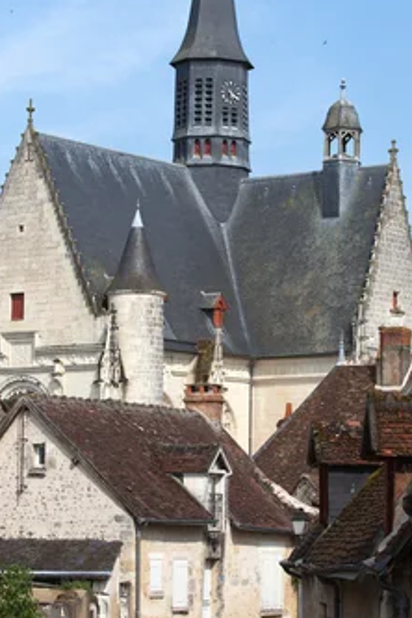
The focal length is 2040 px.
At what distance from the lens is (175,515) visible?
36.6 metres

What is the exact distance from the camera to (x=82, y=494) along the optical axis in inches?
1408

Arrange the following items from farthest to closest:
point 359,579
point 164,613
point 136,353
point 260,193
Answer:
point 260,193
point 136,353
point 164,613
point 359,579

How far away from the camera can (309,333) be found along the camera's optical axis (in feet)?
234

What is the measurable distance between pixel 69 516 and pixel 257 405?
36.3 m

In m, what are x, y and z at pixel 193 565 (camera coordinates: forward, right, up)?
(37.53, -0.22, -4.71)

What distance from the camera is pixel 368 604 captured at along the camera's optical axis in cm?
1944

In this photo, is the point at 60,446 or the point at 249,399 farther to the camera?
the point at 249,399

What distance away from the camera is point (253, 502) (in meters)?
40.9

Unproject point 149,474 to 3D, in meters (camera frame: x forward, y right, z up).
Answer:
(37.90, -1.05, -3.07)

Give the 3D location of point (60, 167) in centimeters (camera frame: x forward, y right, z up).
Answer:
(6967, -496, 480)

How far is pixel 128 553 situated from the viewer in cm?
3520

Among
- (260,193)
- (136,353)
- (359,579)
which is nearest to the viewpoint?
(359,579)

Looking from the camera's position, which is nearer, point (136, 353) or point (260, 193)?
point (136, 353)

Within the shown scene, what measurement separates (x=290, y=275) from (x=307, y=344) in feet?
10.5

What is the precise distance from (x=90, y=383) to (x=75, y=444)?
98.6 feet

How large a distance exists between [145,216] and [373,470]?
48618 mm

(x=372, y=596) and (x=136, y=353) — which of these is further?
(x=136, y=353)

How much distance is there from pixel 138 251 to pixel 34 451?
98.9ft

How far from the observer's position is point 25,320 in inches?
2691

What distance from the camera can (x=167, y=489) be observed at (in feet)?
124

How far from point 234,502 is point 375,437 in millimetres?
22413

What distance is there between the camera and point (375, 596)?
18940 mm
